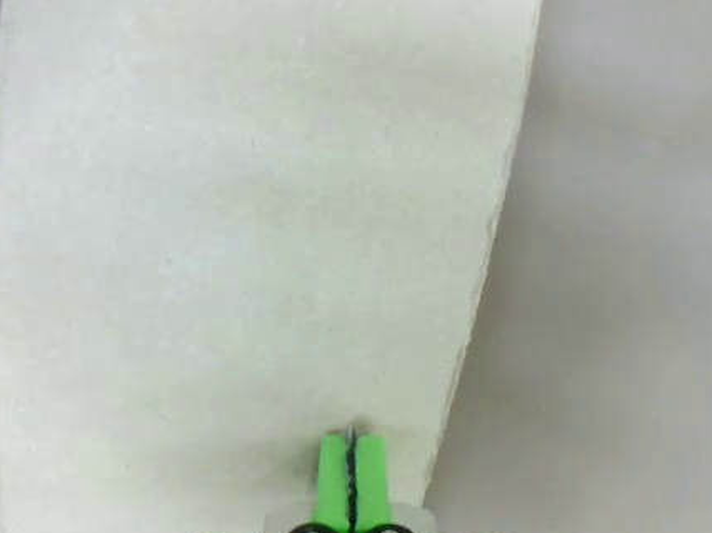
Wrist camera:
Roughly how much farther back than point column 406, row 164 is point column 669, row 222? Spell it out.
six centimetres
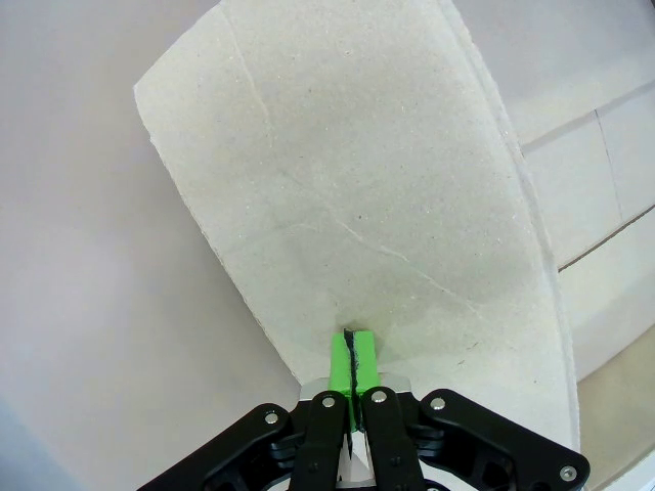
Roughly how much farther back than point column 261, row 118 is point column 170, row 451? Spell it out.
fifteen centimetres
